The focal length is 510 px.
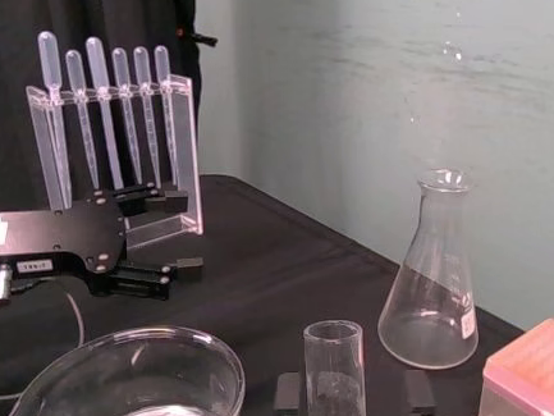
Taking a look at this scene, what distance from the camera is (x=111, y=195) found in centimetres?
40.7

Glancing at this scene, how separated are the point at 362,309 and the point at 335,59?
24.52 inches

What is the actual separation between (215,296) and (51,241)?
7.45 inches

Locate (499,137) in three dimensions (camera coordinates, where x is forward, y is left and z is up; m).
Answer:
(0.704, -0.323, 0.102)

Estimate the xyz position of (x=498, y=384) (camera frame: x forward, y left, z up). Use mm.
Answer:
(318, -146, -116)

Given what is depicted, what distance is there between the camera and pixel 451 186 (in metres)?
0.368

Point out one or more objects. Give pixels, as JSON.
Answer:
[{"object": "tube", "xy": [338, 414]}]

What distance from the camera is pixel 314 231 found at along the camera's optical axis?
64.2 cm

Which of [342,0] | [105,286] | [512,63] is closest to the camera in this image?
[105,286]

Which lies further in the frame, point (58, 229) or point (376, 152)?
point (376, 152)

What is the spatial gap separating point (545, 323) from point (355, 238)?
0.696 meters

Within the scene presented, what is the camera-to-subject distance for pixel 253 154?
132.1 centimetres

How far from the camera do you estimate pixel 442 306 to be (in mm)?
385

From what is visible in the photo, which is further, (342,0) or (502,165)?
(342,0)

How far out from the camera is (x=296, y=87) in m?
1.098

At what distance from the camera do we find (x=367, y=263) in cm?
55.9

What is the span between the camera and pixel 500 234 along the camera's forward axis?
0.740m

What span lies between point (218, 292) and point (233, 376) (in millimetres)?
272
